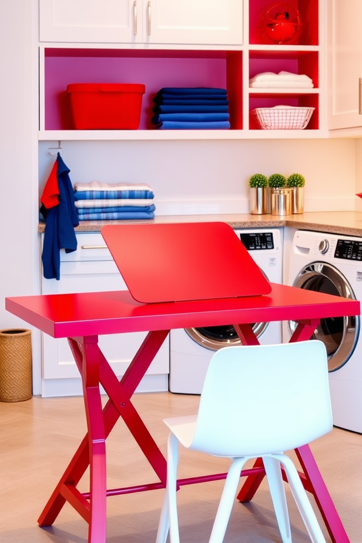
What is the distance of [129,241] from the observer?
2.39 metres

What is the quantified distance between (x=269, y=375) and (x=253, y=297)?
0.51 m

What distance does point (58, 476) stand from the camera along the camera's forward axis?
306cm

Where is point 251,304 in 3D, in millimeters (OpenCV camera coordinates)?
(200, 93, 2219)

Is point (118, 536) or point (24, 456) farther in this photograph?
point (24, 456)

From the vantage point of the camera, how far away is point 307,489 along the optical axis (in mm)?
2528

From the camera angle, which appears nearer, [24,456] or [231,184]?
[24,456]

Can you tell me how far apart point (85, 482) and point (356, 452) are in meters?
1.13

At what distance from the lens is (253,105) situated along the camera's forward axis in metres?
4.67

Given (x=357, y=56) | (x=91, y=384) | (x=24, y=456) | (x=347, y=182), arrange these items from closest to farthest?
(x=91, y=384) → (x=24, y=456) → (x=357, y=56) → (x=347, y=182)

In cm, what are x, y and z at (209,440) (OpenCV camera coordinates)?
(7, 40, 187)

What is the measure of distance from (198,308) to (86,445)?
1.97ft

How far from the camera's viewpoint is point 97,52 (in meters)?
4.35

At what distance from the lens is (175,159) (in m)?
4.64

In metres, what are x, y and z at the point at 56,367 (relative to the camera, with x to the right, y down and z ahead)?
(-0.64, 0.50, 4.12)

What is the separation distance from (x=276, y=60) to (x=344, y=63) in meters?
0.59

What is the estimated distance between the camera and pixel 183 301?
7.33ft

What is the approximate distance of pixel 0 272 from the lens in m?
4.28

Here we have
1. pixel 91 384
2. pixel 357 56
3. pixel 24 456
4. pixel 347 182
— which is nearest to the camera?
pixel 91 384

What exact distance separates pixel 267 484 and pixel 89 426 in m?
1.06

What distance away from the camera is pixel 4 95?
165 inches

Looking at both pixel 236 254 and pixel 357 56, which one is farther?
pixel 357 56

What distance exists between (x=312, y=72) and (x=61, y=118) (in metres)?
1.46
